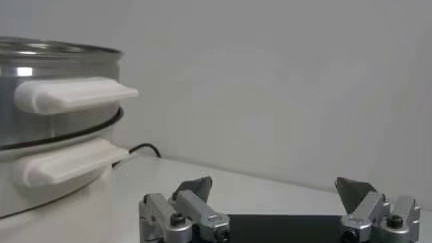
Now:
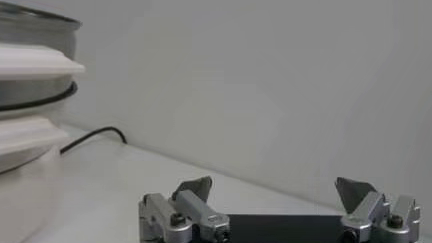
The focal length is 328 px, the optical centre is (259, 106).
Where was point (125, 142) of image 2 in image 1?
[159, 156]
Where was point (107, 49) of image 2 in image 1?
[134, 71]
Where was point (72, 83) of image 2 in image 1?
[119, 107]
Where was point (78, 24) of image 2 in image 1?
[121, 54]
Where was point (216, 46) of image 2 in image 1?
[236, 57]
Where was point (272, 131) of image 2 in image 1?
[298, 131]
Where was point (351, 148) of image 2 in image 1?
[375, 139]
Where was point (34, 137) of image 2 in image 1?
[102, 157]
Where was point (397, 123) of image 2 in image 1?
[417, 111]
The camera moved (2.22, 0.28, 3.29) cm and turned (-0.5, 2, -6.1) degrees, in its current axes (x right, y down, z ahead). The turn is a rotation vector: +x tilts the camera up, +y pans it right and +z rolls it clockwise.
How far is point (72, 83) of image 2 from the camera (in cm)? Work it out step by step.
Same point in image 1: (119, 107)
Lens distortion: small
With the camera's turn undone = (119, 107) rotated by (0.5, -2, 6.1) degrees = (106, 88)
Parallax in x = 106 - 72 = 34 px
Pixels from centre = 106 - 259 = -153 px
Depth = (focal length × move right - pixels from centre × move ahead) / parallax = (328 × 2.22 - (-153) × 3.29) / 34 = (728.16 - (-503.37)) / 34 = 1231.53 / 34 = 36.2 cm
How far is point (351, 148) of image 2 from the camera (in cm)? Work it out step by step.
Same point in image 1: (375, 139)
Lens distortion: small
With the camera's turn undone = (375, 139) rotated by (0.5, -2, 6.1) degrees = (358, 147)
Parallax in x = 358 - 351 = 7 px, too small to triangulate
Estimated depth ≈ 52.6 cm
